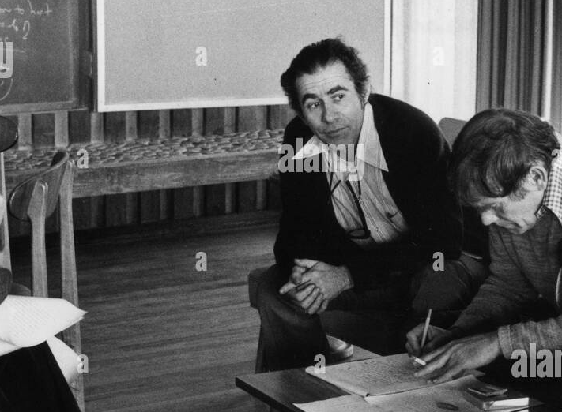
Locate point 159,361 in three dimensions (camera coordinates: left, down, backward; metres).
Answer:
(0.41, 0.53, -4.29)

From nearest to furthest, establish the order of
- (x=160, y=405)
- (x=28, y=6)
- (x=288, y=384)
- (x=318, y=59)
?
1. (x=288, y=384)
2. (x=318, y=59)
3. (x=160, y=405)
4. (x=28, y=6)

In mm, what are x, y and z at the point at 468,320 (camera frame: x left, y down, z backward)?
(-425, 261, -2836)

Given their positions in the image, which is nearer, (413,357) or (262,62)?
(413,357)

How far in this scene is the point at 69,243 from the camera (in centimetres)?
331

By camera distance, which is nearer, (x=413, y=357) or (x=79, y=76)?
(x=413, y=357)

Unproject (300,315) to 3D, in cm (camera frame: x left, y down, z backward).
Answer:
(-5, 29, -335)

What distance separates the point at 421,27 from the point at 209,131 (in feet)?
4.23

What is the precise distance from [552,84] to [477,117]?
3970 millimetres

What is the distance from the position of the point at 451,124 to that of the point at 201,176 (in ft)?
4.59

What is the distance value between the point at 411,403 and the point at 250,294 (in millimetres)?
1439

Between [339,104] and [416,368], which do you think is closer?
[416,368]

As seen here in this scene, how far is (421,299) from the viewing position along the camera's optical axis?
334 centimetres

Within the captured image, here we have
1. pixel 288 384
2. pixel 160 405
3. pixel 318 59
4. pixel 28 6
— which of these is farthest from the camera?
pixel 28 6

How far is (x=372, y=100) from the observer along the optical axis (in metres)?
3.41

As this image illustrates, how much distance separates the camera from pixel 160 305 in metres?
5.01

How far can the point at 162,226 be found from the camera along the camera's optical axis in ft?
20.3

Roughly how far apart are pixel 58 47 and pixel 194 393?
209cm

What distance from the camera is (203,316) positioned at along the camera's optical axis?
4832 millimetres

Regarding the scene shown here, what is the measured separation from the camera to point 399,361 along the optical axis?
102 inches

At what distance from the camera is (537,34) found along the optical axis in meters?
6.32

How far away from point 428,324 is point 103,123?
3.30 m

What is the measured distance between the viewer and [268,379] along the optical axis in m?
2.52
